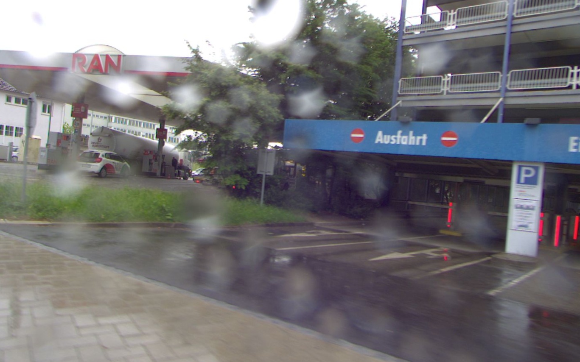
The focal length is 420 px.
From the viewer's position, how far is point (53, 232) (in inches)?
300

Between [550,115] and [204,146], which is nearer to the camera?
[204,146]

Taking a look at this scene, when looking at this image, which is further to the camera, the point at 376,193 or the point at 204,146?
the point at 376,193

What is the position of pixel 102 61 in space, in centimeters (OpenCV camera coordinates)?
(-840, -518, 1830)

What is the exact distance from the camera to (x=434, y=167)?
799 inches

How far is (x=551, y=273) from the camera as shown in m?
10.5

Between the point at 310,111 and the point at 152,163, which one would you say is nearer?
the point at 310,111

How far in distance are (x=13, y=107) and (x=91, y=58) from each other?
32.8 metres

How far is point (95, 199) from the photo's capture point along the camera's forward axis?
9.39m

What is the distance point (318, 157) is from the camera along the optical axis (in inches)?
703

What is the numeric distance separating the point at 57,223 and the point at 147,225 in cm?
193

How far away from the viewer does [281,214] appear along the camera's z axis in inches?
557

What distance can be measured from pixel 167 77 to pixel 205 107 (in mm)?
5526

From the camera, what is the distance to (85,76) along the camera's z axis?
19.4 m

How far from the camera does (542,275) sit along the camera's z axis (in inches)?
392

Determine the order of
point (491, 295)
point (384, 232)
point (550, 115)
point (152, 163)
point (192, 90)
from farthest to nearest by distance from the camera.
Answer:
point (152, 163) → point (550, 115) → point (384, 232) → point (192, 90) → point (491, 295)

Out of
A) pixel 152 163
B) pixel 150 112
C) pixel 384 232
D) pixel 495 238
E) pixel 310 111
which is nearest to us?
pixel 384 232

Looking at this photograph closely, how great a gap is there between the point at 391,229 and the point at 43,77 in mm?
17771

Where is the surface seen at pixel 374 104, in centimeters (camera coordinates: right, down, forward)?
(512, -456, 2605)

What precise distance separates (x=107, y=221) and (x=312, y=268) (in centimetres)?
1186

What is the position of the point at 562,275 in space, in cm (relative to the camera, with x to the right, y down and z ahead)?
(639, 214, 1027)

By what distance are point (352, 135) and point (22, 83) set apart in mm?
18778

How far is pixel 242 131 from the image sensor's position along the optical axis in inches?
534
